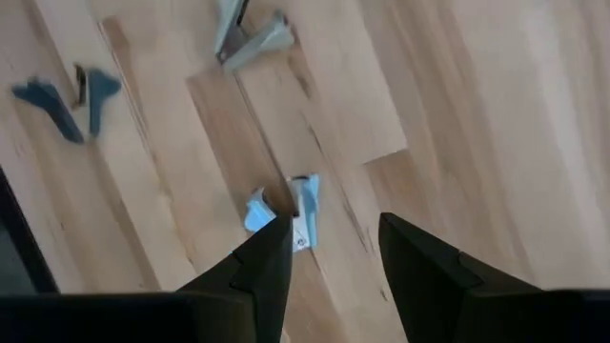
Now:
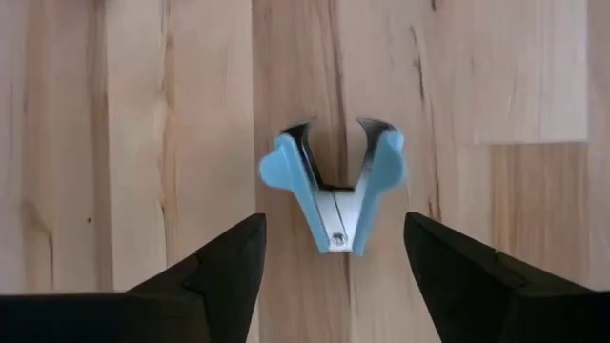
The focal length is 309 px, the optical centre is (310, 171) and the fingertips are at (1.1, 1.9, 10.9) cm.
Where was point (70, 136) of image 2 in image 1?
[105, 237]
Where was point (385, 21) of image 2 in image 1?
[284, 111]
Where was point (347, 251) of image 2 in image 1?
[308, 246]
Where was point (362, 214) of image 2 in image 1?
[308, 225]
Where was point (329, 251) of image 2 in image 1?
[298, 249]
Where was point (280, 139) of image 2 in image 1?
[252, 207]
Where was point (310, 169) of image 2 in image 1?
[273, 213]
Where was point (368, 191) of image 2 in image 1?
[307, 213]
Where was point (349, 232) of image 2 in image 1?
[305, 237]
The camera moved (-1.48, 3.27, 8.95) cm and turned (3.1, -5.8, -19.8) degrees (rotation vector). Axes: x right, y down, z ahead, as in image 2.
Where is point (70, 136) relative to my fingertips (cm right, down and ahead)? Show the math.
Same point in image 1: (105, 237)
Lens distortion: small
Corrected for the turn = (105, 237) rotated by (-3.1, 5.8, 19.8) degrees = (134, 185)
Parallax in x = 134 - 70 = 64 px
Pixels from centre = 134 - 310 = -176 px
Depth = (focal length * move right - pixels from centre * move ahead) / parallax = (309 * (-1.48) - (-176) * 8.95) / 64 = (-457.32 - (-1575.2)) / 64 = 1117.88 / 64 = 17.5 cm
Right of the camera ≈ -13.9 cm
Down from the camera ≈ -2.0 cm
Offset = (right, down, depth) - fingertips = (-13.9, -2.0, 17.5) - (1.1, 1.9, 10.9) = (-15.0, -3.9, 6.6) cm
Between the fingers? no
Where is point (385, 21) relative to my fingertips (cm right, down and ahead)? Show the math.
Same point in image 1: (284, 111)
Lens distortion: small
Corrected for the turn = (284, 111) rotated by (-3.1, 5.8, 19.8) degrees = (334, 128)
Parallax in y = 128 - 21 = 107 px
Pixels from centre = 128 - 171 = -43 px
Depth = (focal length * move down - pixels from centre * move ahead) / parallax = (309 * 3.27 - (-43) * 8.95) / 107 = (1010.43 - (-384.85)) / 107 = 1395.28 / 107 = 13.0 cm
Right of the camera = (x - centre x) * depth / focal length = (385 - 310) * 13.0 / 309 = 3.2 cm
Down from the camera = (y - centre y) * depth / focal length = (21 - 171) * 13.0 / 309 = -6.3 cm
Offset = (right, down, depth) - fingertips = (3.2, -6.3, 13.0) - (1.1, 1.9, 10.9) = (2.1, -8.2, 2.1) cm
Between the fingers? no
